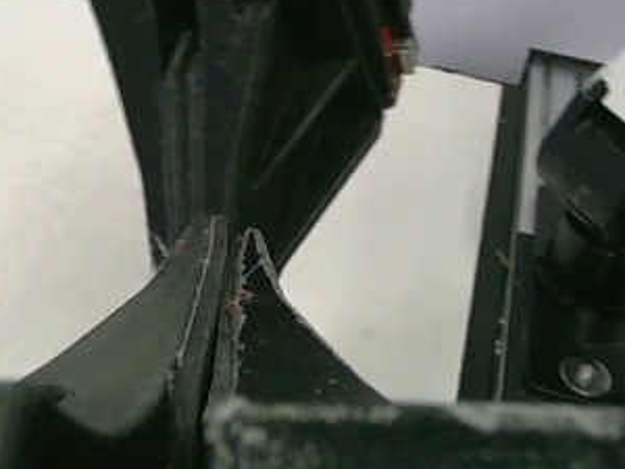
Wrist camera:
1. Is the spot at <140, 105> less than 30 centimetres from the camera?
Yes.
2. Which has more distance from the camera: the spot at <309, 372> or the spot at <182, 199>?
spot at <182, 199>
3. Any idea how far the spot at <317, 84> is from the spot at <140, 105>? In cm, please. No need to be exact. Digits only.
4
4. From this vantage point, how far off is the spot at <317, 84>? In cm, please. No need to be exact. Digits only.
19
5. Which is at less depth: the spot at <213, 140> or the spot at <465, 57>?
spot at <213, 140>
